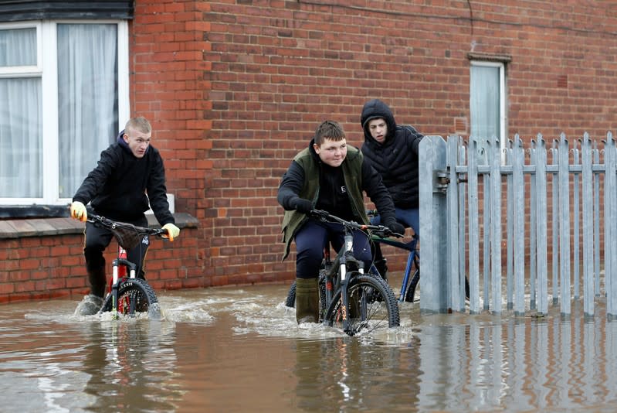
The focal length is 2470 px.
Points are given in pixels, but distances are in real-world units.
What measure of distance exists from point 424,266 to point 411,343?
3704 millimetres

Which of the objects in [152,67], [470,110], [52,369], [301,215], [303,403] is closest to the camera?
[303,403]

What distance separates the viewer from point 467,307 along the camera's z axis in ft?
66.9

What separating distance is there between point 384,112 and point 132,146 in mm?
2506

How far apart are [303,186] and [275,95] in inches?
364

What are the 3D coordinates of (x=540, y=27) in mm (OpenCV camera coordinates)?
(2973, -2294, 31750)

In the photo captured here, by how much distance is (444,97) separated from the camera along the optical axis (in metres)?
29.7

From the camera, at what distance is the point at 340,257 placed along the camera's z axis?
1681 cm

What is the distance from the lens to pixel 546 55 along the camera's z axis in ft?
105

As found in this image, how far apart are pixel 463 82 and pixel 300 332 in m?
13.2

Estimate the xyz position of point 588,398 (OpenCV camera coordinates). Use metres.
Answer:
(1.40, 0.96, 12.36)

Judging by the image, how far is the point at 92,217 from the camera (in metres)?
18.0

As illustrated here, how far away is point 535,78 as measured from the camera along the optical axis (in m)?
31.8

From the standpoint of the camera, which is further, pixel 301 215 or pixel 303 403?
pixel 301 215

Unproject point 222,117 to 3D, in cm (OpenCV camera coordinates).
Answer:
(-90, -92, 2561)

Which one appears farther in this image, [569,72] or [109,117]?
[569,72]

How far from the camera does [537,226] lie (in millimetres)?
18891

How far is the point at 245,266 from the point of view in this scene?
85.9 feet

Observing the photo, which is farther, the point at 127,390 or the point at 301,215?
the point at 301,215

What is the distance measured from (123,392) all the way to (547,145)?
19.7m

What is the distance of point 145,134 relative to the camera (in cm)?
1831

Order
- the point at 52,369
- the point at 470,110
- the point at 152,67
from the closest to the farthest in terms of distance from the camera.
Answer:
the point at 52,369, the point at 152,67, the point at 470,110

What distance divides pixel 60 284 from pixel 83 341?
6.91 m
